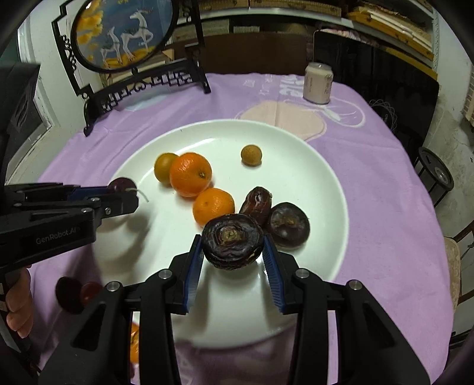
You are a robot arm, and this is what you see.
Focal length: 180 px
Q1. gripper aperture needed for the wrinkled dark fruit at pixel [233, 238], in centimeters? Leave out the unit.
A1. 3.8

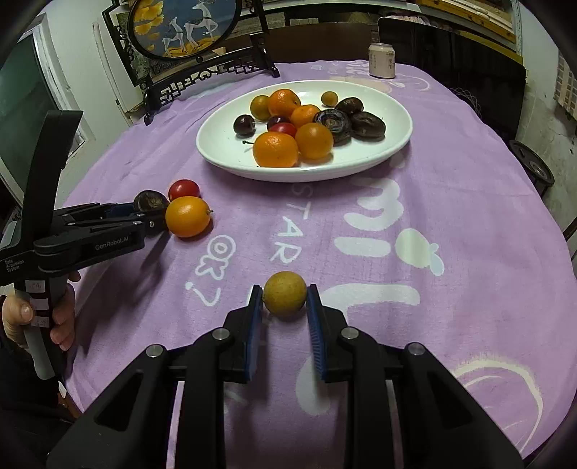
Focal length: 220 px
Q2. gripper aperture needed for the small tan round fruit at pixel [285, 289], in centimeters? Leave out the unit.
A2. 2.2

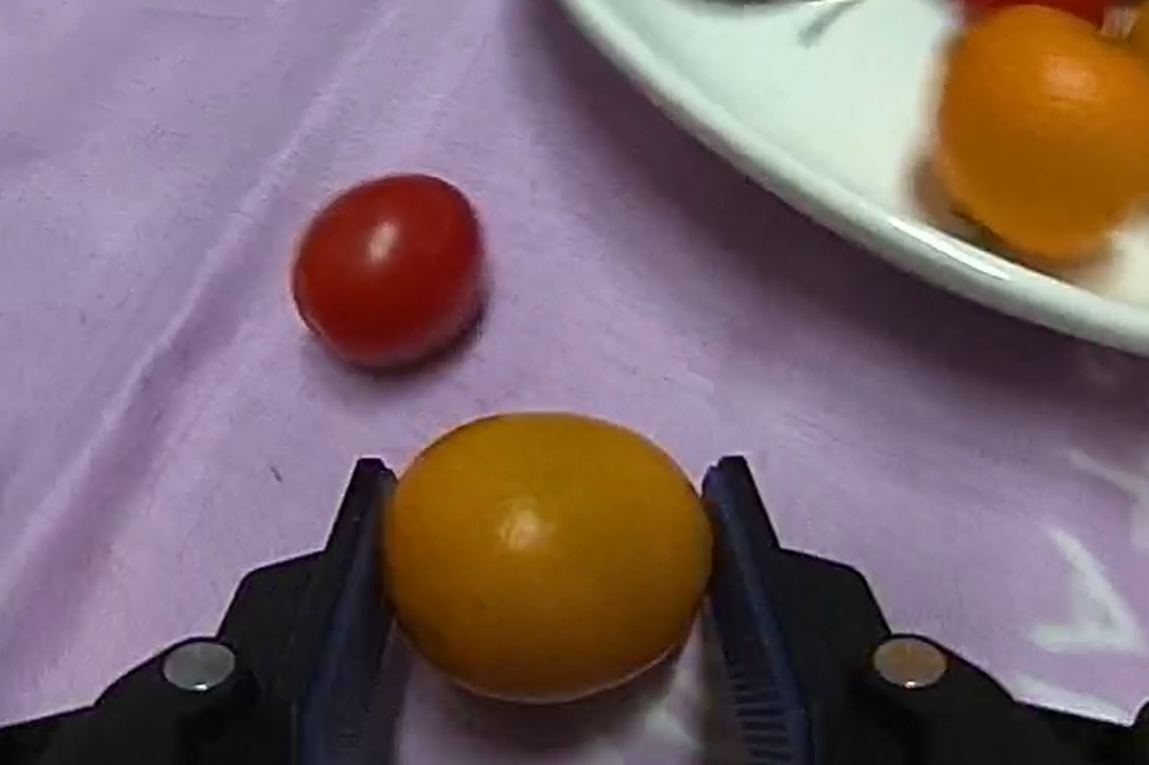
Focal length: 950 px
Q3. gripper aperture needed for the red tomato at pixel [387, 279], in centimeters? Leave out the unit.
A3. 3.0

